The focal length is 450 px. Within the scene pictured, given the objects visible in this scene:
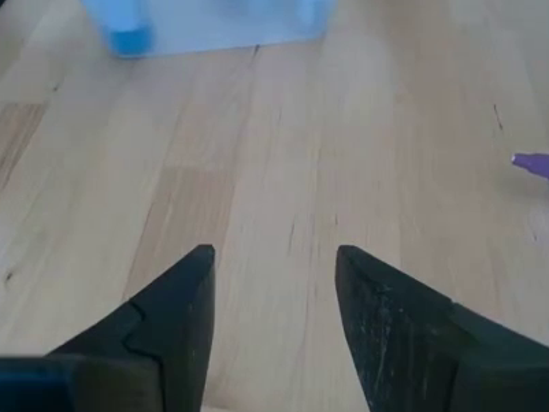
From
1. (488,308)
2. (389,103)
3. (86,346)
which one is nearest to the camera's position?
(86,346)

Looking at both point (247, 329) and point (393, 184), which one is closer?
point (247, 329)

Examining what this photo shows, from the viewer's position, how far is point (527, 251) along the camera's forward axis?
0.245 metres

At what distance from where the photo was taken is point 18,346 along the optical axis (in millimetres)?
208

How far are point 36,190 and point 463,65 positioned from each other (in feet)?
0.988

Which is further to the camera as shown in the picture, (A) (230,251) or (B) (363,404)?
(A) (230,251)

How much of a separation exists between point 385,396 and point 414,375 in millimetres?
13

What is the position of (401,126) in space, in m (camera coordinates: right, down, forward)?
(0.081, -0.051, 0.291)

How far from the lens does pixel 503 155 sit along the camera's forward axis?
28.0 centimetres

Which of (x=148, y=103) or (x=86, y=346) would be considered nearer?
(x=86, y=346)

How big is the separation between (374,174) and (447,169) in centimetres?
4.4

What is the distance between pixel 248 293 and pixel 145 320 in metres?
0.162

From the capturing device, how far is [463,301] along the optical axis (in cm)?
22.9

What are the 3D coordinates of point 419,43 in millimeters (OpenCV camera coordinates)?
(107, -122, 336)

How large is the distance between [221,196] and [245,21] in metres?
0.136

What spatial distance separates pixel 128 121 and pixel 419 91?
0.653 ft

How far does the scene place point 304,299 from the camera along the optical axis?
0.744 feet

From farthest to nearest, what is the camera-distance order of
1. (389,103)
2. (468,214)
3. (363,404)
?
(389,103)
(468,214)
(363,404)

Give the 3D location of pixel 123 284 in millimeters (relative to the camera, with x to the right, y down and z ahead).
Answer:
(-79, 41, 227)

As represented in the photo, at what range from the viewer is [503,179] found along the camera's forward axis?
0.885 feet

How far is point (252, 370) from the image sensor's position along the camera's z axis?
207 millimetres

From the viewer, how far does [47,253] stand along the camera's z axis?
235 mm

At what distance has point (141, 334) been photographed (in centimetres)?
6.3
